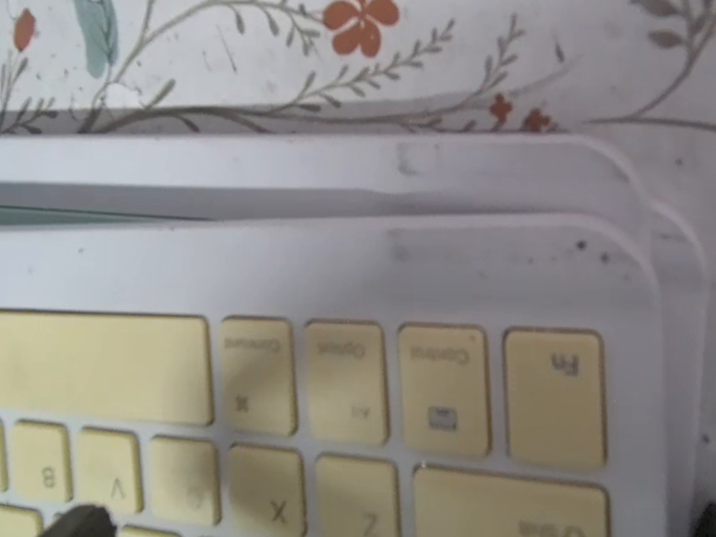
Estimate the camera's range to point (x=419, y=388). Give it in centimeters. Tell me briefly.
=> That's 11.0 cm.
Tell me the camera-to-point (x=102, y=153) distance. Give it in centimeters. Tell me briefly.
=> Its depth is about 13.6 cm.
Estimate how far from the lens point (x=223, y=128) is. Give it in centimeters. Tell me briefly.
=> Close to 12.8 cm.
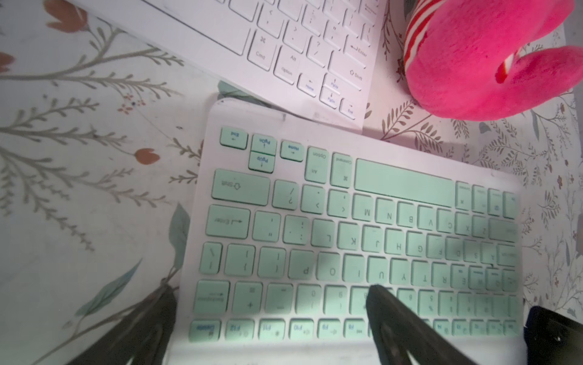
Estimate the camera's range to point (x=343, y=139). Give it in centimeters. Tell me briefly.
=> That's 12.1 cm.
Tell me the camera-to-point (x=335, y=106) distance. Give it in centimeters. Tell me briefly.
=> Its depth is about 12.6 cm.
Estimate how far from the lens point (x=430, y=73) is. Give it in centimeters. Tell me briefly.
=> Close to 12.9 cm.
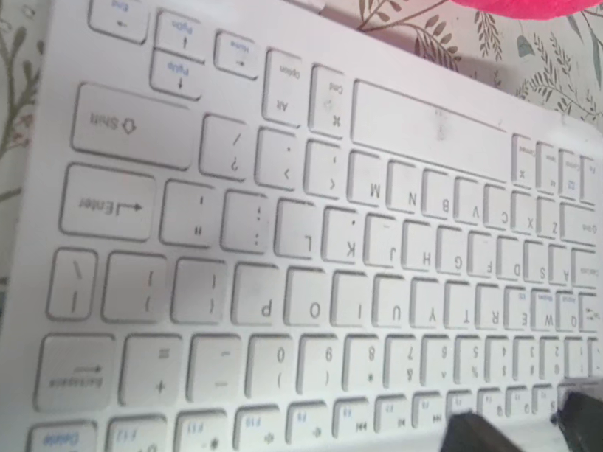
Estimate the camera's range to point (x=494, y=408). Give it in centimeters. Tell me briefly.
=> That's 19.5 cm.
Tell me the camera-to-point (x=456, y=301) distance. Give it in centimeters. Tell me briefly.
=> Its depth is about 18.0 cm.
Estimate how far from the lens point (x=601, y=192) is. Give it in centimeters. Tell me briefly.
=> Close to 26.8 cm.
